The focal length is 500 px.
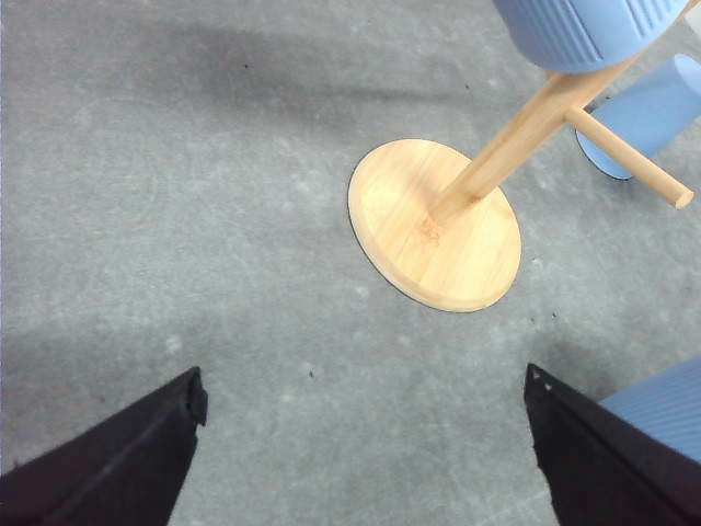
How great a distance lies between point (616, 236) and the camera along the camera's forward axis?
0.493 m

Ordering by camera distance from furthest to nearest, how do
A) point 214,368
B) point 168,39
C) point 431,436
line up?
point 168,39 > point 431,436 > point 214,368

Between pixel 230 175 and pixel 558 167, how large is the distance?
33.4cm

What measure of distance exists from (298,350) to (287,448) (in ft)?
0.186

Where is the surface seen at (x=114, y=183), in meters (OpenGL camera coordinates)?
(-0.151, 0.048, -0.303)

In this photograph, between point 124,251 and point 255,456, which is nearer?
point 255,456

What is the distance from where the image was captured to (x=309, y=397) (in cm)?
29.3

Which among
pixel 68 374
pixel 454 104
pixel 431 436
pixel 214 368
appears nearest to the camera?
pixel 68 374

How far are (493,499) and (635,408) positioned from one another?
11.1 cm

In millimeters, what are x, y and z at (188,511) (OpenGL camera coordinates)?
(-85, -121, -243)

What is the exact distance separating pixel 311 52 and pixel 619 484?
0.417 m

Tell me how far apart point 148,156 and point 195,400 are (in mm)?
246

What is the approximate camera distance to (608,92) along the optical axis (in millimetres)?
622

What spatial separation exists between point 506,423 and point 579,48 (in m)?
0.237

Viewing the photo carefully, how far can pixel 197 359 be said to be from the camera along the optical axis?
277 millimetres

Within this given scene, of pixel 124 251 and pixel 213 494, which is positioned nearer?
pixel 213 494

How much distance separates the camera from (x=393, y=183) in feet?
1.256

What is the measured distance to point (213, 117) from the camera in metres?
0.356

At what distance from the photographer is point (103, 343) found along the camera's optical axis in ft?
0.856

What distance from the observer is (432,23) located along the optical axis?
52.7cm

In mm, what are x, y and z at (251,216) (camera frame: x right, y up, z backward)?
(-76, 31, -332)

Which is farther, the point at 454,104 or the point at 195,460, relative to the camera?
the point at 454,104

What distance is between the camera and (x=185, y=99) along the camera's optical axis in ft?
1.157
